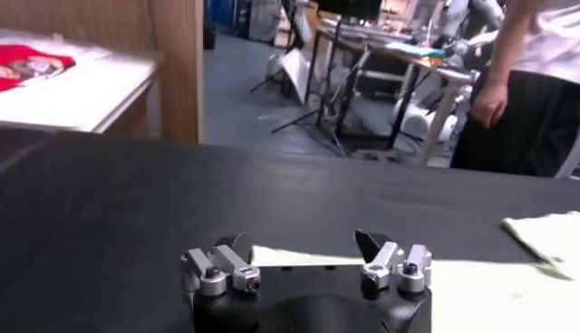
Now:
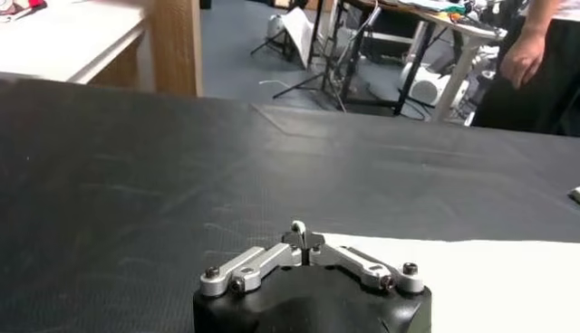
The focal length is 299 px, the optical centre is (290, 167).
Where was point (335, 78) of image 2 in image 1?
[329, 114]
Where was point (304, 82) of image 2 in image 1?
[300, 118]
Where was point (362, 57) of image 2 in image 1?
[356, 93]
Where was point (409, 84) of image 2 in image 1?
[400, 120]
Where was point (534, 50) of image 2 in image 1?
[499, 96]
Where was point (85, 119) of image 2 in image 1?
[110, 164]
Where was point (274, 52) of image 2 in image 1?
[273, 89]
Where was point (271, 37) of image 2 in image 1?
[270, 76]
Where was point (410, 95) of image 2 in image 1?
[402, 129]
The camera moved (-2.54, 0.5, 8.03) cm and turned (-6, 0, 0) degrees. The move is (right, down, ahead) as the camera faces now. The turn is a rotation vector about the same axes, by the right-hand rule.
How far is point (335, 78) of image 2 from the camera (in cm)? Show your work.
In image 1: (329, 114)
Lens distortion: small
Corrected for the turn = (329, 114) rotated by (6, 0, 0) degrees = (330, 81)
Parallax in x = 330 - 335 = -5 px, too small to triangulate
Depth by eye ~ 231.1 cm
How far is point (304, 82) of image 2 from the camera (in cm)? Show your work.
In image 1: (300, 118)
Lens distortion: small
Corrected for the turn = (300, 118) rotated by (6, 0, 0) degrees = (300, 85)
Parallax in x = 300 - 304 = -4 px, too small to triangulate
Depth by eye ~ 258.7 cm
